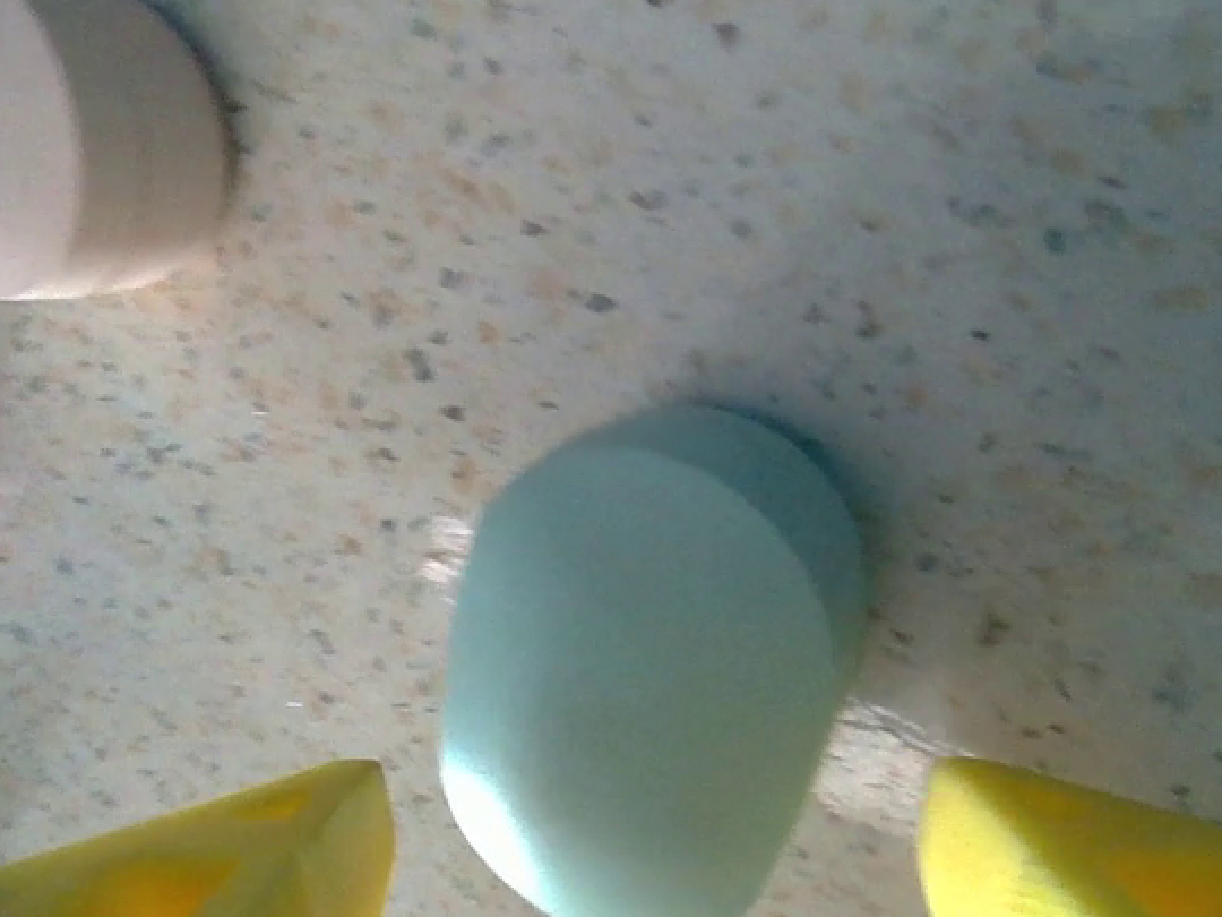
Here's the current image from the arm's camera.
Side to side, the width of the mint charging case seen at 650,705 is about 3.9 cm.
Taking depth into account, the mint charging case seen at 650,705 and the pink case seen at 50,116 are 9.1 cm apart.
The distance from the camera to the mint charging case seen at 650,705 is 7.9 cm.
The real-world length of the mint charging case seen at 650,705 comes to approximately 5.5 cm.
